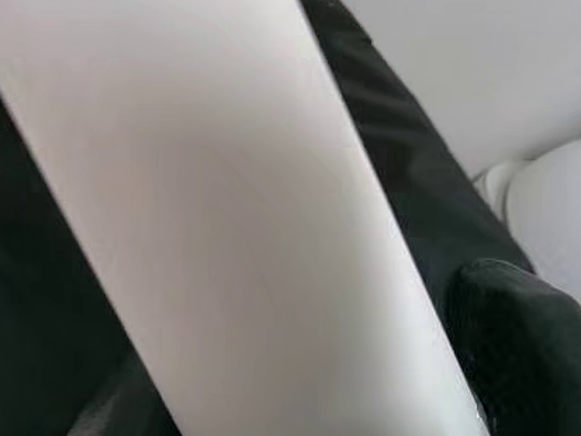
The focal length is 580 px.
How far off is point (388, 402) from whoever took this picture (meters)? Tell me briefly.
The camera is separated from point (388, 402) by 0.057 m.
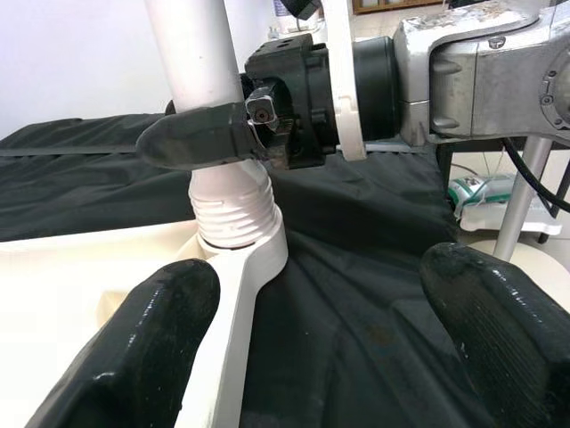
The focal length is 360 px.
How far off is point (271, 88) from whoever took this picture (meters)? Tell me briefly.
The camera is separated from point (271, 88) by 0.164 m.
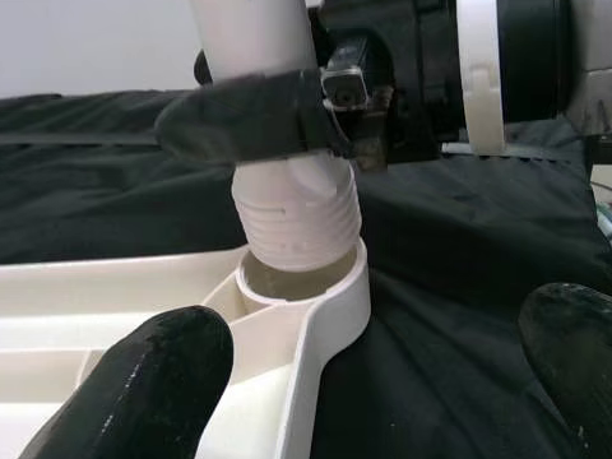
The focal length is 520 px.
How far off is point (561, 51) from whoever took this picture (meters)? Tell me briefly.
The camera is separated from point (561, 51) by 0.137 m.
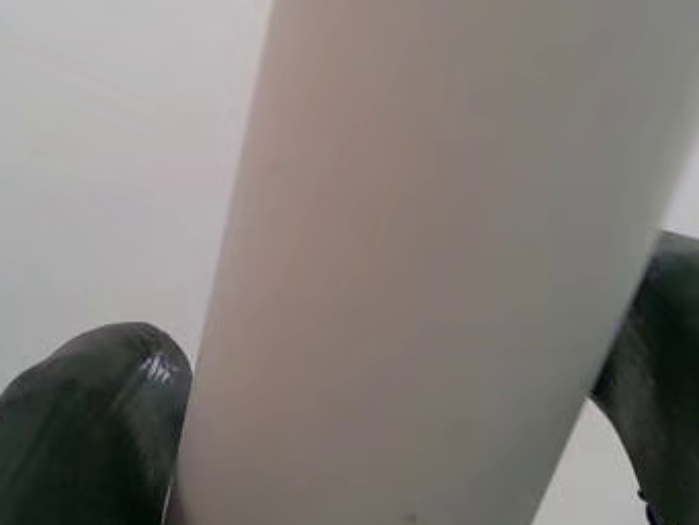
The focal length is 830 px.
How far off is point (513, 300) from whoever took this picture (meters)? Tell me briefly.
The camera is separated from point (513, 300) by 0.067 m.
